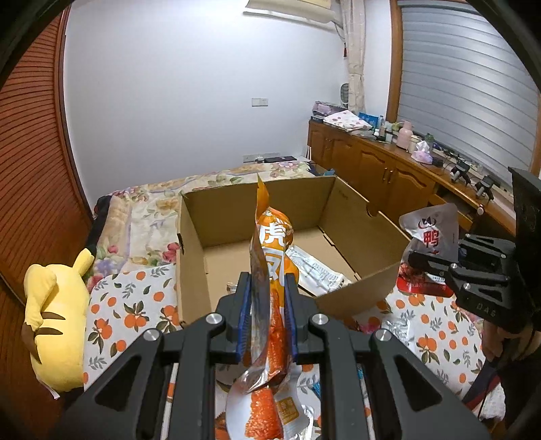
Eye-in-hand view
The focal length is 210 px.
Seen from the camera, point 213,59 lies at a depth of 135 centimetres.
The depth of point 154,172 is 176 centimetres.
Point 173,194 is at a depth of 110 centimetres.
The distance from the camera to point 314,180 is 39 centimetres.
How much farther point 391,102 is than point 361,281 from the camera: 121 centimetres.
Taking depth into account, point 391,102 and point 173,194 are 194 centimetres apart.
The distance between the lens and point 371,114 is 168 centimetres.
